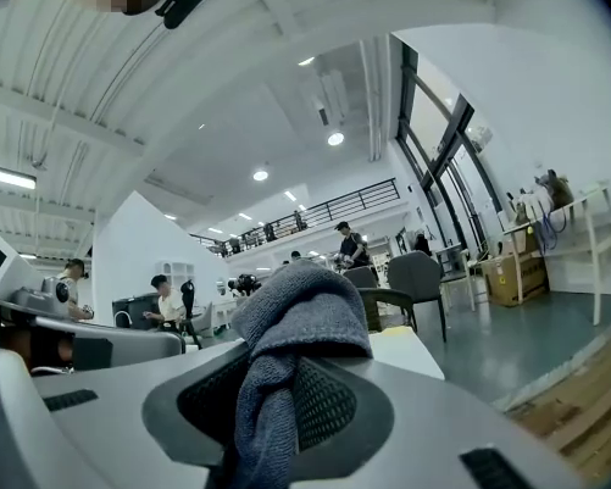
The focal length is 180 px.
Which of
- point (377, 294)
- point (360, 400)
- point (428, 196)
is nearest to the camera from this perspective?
point (360, 400)

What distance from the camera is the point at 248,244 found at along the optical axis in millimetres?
6572

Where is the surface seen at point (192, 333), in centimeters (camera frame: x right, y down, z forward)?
(-103.4, 83.0, 138.7)

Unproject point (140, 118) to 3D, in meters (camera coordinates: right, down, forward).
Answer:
(-1.526, -1.272, 1.162)

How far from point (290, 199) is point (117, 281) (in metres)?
5.571

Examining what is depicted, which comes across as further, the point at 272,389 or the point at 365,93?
the point at 365,93

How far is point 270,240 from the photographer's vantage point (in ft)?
21.156

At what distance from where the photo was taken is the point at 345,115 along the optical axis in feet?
14.790

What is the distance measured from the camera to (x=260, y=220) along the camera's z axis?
6703 millimetres

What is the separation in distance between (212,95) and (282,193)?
17.901 feet

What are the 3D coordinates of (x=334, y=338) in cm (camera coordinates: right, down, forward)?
(1.4, 4.3, 7.9)

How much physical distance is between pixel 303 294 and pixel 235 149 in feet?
17.859

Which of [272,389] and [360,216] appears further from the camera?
[360,216]

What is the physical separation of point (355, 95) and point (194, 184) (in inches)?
205.37

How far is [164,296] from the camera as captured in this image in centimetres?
193.0

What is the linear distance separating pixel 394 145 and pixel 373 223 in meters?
2.471

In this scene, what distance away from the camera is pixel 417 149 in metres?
4.120

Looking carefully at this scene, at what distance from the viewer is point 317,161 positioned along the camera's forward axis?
19.361ft

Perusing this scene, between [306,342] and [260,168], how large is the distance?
6.074m

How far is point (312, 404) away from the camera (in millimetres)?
71

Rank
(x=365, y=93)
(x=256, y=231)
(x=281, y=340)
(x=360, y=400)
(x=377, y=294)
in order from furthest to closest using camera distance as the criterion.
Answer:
1. (x=256, y=231)
2. (x=365, y=93)
3. (x=377, y=294)
4. (x=281, y=340)
5. (x=360, y=400)

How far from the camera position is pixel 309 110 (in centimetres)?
406.1

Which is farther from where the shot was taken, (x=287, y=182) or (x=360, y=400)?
(x=287, y=182)
